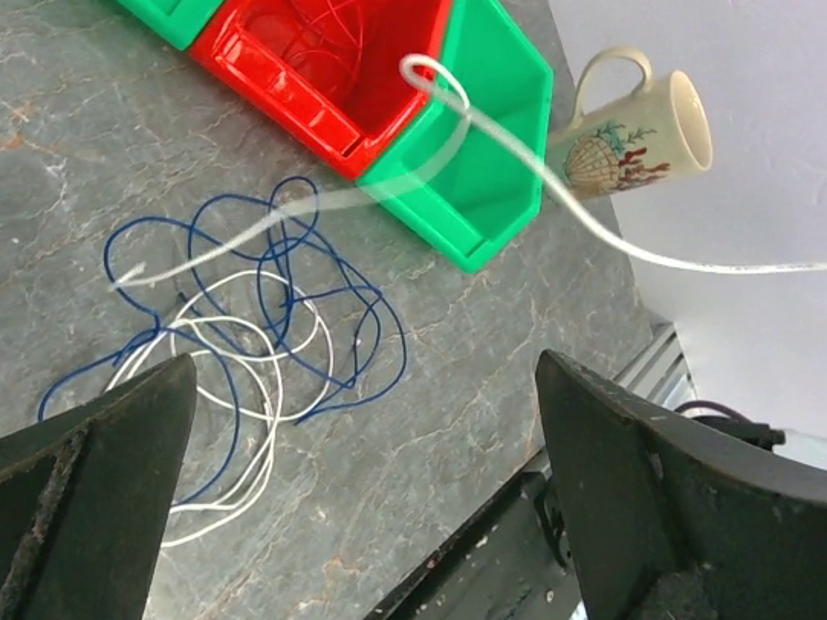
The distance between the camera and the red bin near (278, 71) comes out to 0.323 m.
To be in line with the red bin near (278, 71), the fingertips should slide 0.048 m to the left.
